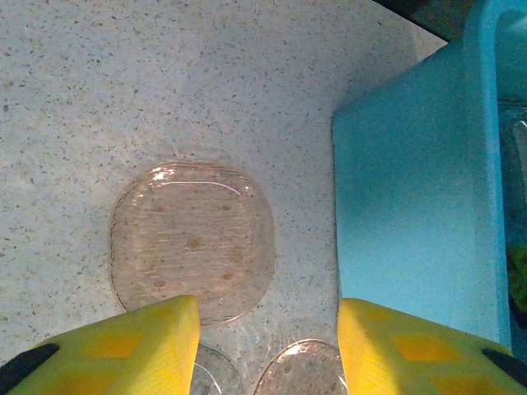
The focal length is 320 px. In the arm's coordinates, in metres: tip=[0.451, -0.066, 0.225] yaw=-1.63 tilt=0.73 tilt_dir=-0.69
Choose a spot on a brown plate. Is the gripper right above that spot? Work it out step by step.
Brown plate: pixel (191, 243)
Where the gripper would land: (158, 256)
Gap right in the image: about 0.028 m
Gap up in the image: about 0.011 m
Image right, in the arm's axes = (cos(yaw), sin(yaw)) = (cos(-1.63), sin(-1.63)) = (-0.059, -0.998)
Image up, in the arm's axes = (-sin(yaw), cos(yaw)) = (0.998, -0.059)
Move = gap right * image right + gap up * image up = 0.028 * (-0.059, -0.998) + 0.011 * (0.998, -0.059) = (0.009, -0.029) m
Target = tip + move = (0.451, -0.066) + (0.009, -0.029) = (0.460, -0.095) m
Length of the move = sqrt(0.009^2 + (-0.029)^2) = 0.030 m
Lined up (within 0.02 m)? 0.030 >= 0.02, so no
